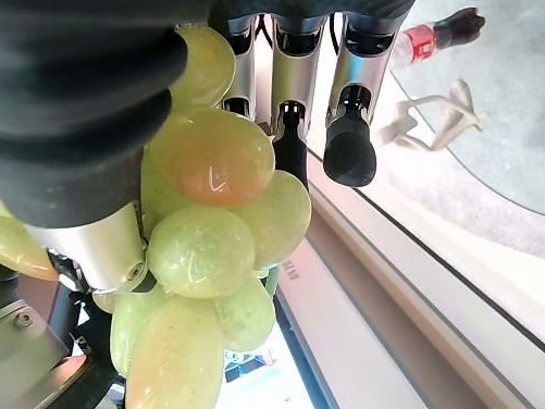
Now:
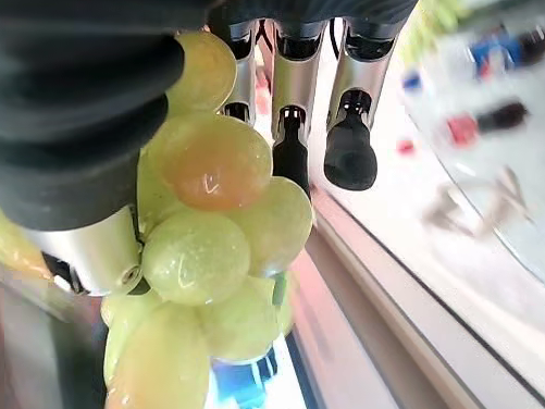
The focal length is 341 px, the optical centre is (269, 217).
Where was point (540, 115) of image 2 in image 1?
[493, 28]
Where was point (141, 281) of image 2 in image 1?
on the gripper
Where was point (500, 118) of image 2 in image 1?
[457, 30]
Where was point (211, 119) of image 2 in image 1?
on the gripper
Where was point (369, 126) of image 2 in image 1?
on the gripper
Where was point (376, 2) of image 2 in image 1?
on the gripper
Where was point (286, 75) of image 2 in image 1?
on the gripper
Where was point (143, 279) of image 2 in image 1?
on the gripper
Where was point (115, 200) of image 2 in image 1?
on the gripper
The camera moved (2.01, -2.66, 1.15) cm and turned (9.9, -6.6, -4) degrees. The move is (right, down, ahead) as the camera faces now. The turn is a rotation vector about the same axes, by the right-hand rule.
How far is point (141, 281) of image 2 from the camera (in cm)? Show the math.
Same point in image 1: it moves with the camera, so can't triangulate
Estimated depth ~ 9.0 cm
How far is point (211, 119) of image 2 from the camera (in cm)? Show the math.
Same point in image 1: it moves with the camera, so can't triangulate
Estimated depth ~ 9.2 cm
